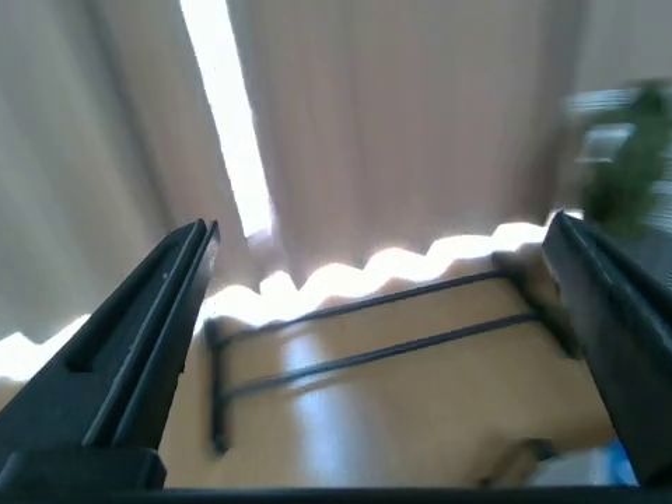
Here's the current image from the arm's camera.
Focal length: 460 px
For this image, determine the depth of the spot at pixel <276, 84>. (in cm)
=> 89.2 cm.
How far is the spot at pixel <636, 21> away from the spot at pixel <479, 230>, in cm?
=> 57.3 cm.
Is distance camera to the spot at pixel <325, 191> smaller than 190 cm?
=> Yes.
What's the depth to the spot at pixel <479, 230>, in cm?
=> 122.1 cm.
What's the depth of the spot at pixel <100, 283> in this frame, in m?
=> 1.052 m.
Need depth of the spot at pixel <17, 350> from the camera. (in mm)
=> 1132 mm.
